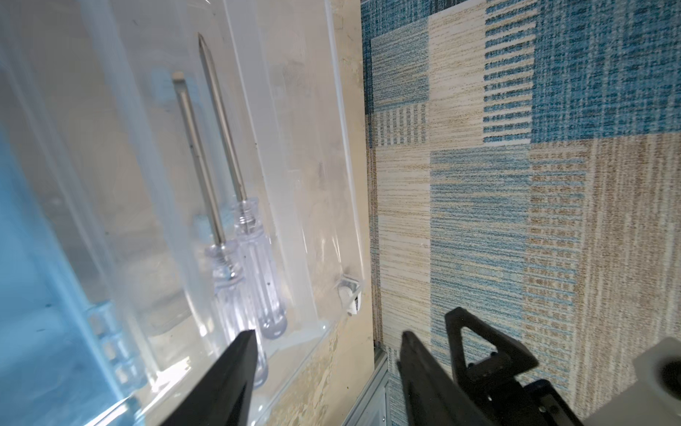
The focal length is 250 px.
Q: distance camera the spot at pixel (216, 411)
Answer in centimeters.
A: 6.4 cm
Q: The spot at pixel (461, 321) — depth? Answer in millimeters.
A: 204 mm
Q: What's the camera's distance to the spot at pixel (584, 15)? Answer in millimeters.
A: 326 mm
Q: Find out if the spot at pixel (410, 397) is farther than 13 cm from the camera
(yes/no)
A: No
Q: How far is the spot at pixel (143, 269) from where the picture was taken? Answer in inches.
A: 7.2 in
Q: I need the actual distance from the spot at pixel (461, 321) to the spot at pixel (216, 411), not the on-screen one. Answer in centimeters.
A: 19.1 cm
